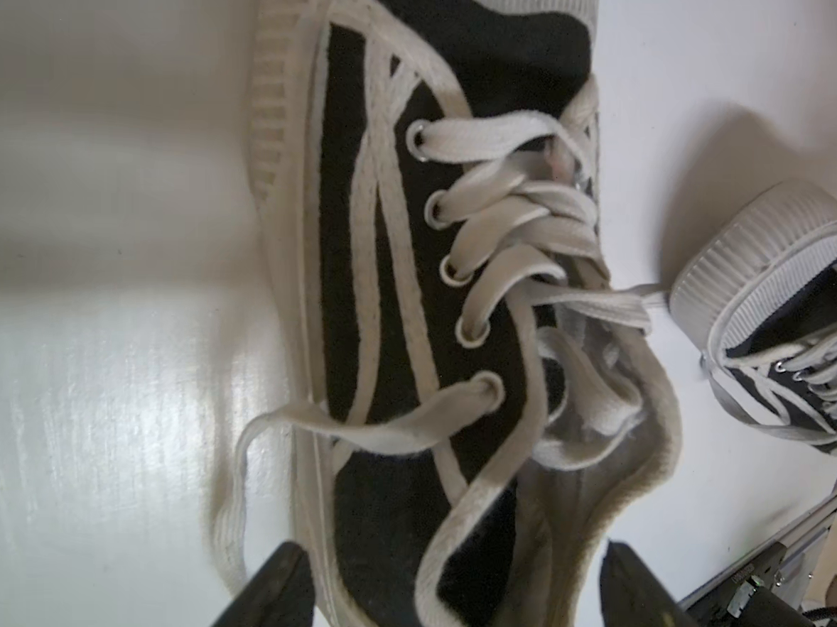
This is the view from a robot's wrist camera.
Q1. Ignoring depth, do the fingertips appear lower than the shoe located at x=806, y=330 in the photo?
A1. Yes.

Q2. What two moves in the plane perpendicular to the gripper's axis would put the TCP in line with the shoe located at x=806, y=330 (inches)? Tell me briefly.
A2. It's 7.3 in right and 1.5 in down.

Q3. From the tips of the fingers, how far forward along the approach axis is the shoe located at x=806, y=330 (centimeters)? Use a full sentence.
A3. The fingertips would come level with the shoe located at x=806, y=330 after a forward move of 15.4 cm.

